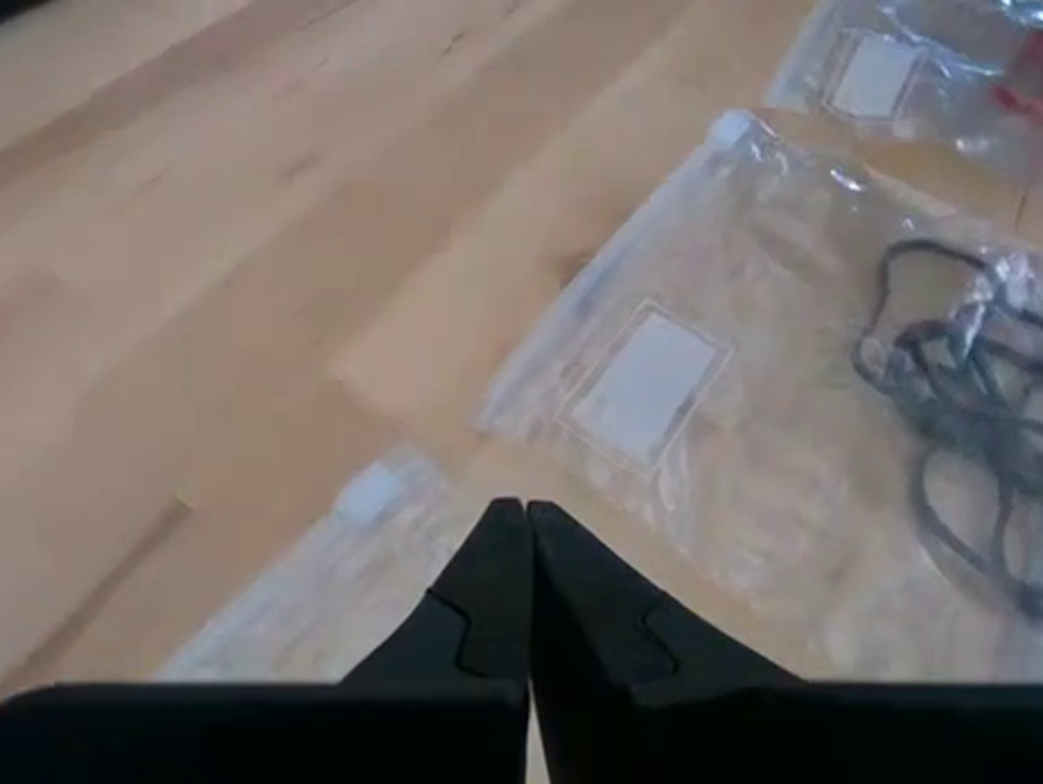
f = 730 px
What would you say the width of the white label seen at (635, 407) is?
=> about 2.3 centimetres
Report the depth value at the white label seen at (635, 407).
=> about 19.0 centimetres
